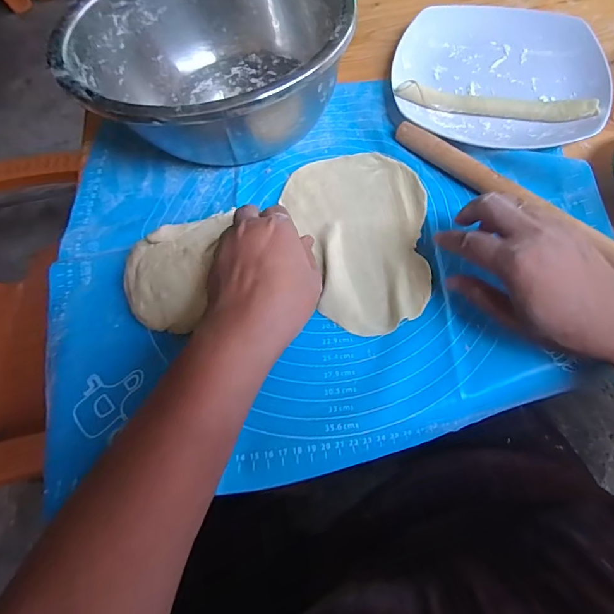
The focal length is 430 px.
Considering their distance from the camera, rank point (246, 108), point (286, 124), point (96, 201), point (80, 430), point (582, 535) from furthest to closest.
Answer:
point (96, 201)
point (286, 124)
point (80, 430)
point (246, 108)
point (582, 535)

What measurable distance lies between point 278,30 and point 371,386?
369 millimetres

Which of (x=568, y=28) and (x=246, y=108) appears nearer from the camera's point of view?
(x=246, y=108)

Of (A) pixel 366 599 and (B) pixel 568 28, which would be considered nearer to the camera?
(A) pixel 366 599

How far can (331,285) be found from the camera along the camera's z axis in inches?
14.50

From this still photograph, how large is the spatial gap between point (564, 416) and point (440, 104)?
796 mm

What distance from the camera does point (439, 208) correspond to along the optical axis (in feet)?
1.240

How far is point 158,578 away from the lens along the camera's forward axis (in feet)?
0.888

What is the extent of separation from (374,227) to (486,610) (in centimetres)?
27.2

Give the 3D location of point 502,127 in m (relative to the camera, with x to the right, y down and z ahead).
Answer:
(0.201, -0.185, 0.395)

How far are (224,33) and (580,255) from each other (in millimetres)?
479

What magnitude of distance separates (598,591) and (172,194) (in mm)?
439

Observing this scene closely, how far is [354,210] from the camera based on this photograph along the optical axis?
0.398 metres

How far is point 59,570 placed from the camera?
260 millimetres

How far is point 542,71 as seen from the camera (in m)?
0.413

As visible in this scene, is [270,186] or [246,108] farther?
[270,186]

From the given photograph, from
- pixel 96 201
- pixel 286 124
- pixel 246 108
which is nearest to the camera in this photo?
pixel 246 108

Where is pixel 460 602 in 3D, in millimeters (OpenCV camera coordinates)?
(87, 158, 259)

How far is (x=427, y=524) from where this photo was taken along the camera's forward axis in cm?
34.9

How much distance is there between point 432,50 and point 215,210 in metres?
0.313

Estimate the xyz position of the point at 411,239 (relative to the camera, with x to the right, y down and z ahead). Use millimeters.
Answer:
(94, -61, 375)

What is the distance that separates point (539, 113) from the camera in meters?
0.382

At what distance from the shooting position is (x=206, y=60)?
46.0 cm
